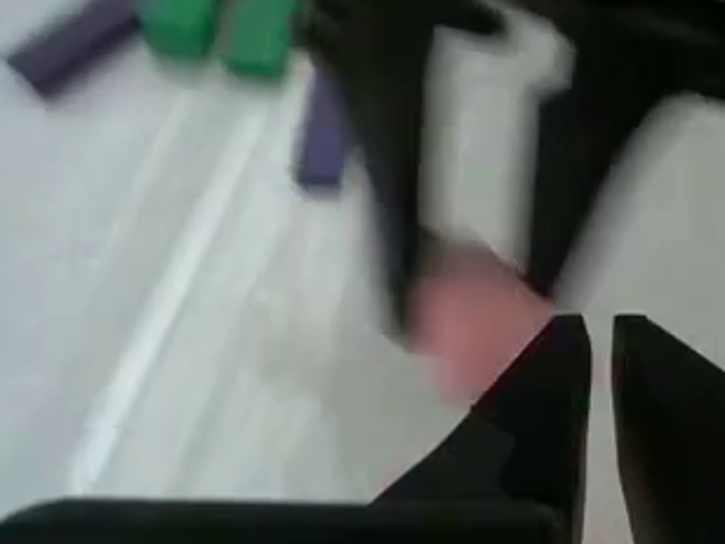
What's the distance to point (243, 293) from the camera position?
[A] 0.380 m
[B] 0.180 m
[A] 0.380 m
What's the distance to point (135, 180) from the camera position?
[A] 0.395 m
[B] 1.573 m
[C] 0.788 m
[A] 0.395 m
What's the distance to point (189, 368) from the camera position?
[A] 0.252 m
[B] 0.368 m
[B] 0.368 m
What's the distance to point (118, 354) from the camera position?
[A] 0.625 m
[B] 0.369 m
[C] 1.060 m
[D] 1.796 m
[B] 0.369 m
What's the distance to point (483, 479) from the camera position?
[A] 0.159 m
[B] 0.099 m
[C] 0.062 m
[C] 0.062 m
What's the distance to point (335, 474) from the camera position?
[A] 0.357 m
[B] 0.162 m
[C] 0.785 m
[A] 0.357 m
